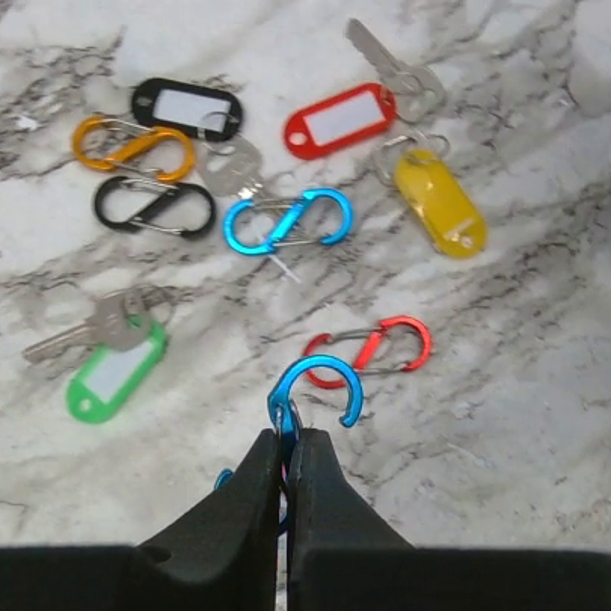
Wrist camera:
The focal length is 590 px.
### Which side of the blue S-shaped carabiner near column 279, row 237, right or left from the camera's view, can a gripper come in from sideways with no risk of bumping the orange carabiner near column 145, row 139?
right

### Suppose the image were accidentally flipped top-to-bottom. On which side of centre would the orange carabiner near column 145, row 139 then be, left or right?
left

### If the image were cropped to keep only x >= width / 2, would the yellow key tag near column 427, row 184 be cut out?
no

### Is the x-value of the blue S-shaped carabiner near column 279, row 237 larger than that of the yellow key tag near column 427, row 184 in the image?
no

